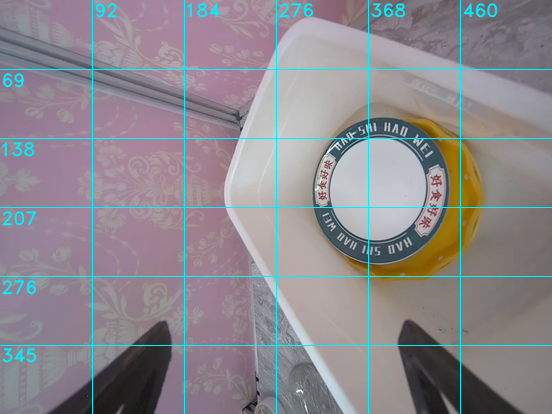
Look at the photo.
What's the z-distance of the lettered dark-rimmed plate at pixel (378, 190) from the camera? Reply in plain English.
The lettered dark-rimmed plate at pixel (378, 190) lies at roughly 31.1 centimetres from the camera.
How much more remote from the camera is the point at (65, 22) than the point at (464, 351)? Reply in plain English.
The depth offset of the point at (65, 22) relative to the point at (464, 351) is 10.9 centimetres.
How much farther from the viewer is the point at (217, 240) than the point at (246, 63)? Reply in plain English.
From the camera, the point at (217, 240) is more distant than the point at (246, 63) by 12.8 centimetres.
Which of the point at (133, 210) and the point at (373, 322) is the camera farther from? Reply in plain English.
Between the point at (373, 322) and the point at (133, 210), the one that lies farther from the camera is the point at (133, 210).
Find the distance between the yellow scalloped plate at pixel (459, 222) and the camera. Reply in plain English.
The z-distance from the camera to the yellow scalloped plate at pixel (459, 222) is 24.6 centimetres.
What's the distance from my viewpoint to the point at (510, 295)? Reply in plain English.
In camera coordinates, the point at (510, 295) has a depth of 23.4 centimetres.
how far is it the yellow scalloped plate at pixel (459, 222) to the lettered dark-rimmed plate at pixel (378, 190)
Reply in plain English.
As the crow flies, the yellow scalloped plate at pixel (459, 222) to the lettered dark-rimmed plate at pixel (378, 190) is 9.6 centimetres.
